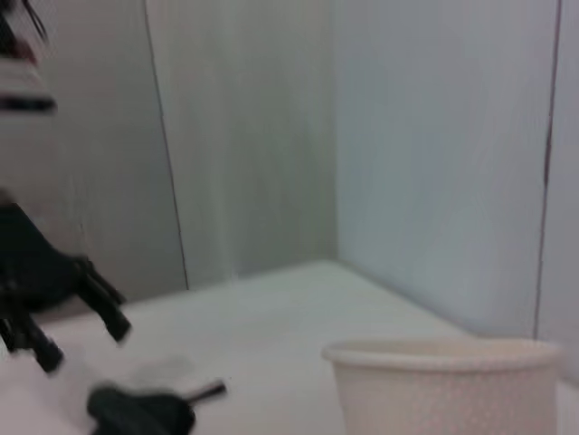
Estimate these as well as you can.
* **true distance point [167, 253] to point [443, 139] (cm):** 136.6
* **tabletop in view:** yes
